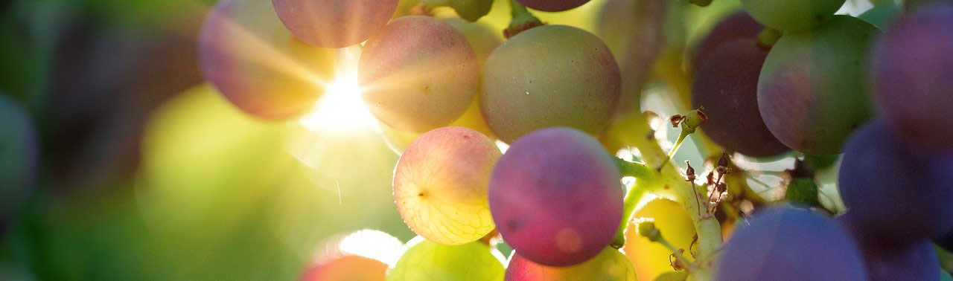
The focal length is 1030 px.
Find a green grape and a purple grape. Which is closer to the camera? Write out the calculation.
Green grape: pixel (549, 83), depth: about 12.1 cm
Purple grape: pixel (557, 196), depth: about 9.8 cm
Comparison: 9.8 < 12.1
Closer: purple grape
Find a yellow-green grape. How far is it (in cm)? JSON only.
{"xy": [446, 185], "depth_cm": 11.4}
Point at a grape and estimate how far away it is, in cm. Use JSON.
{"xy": [817, 85], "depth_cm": 11.3}
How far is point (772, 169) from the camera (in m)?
0.14
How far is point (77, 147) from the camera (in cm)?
16.5
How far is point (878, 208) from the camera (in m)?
0.11
